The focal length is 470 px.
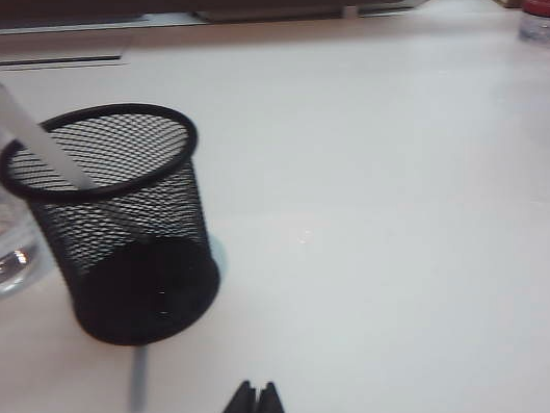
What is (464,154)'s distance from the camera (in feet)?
1.299

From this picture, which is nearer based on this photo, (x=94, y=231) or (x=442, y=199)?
(x=94, y=231)

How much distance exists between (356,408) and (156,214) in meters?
0.129

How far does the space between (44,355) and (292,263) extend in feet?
0.475

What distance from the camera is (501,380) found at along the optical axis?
0.224m

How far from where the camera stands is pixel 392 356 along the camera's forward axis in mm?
239

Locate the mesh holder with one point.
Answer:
[122, 225]

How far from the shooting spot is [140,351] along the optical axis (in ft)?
0.826

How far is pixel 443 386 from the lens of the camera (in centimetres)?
22.3

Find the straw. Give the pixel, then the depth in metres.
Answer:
[28, 131], 0.152 metres

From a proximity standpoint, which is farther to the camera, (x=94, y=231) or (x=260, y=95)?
(x=260, y=95)

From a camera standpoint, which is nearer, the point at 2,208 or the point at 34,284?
the point at 2,208

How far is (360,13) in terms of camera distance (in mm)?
743

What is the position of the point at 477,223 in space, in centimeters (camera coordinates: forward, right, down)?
(32.1, 14.1, 1.2)

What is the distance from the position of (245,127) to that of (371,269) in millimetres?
219

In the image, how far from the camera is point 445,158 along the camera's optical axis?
392 mm

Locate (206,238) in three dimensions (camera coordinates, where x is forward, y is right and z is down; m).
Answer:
(0.268, -0.038, 0.018)

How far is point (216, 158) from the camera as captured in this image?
1.344 feet

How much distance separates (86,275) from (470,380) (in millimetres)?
194
